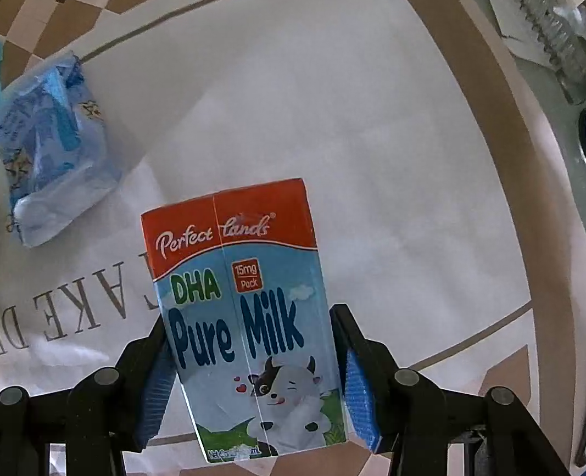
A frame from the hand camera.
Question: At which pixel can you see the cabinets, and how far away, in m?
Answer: I don't see the cabinets anywhere in the frame.

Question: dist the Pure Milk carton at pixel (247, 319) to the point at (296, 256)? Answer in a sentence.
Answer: The distance of the Pure Milk carton at pixel (247, 319) from the point at (296, 256) is about 0.023 metres.

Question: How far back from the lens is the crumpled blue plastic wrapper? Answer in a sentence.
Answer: The image puts the crumpled blue plastic wrapper at a depth of 0.140 metres.

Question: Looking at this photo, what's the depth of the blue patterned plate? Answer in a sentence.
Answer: The camera can't see the blue patterned plate from here.

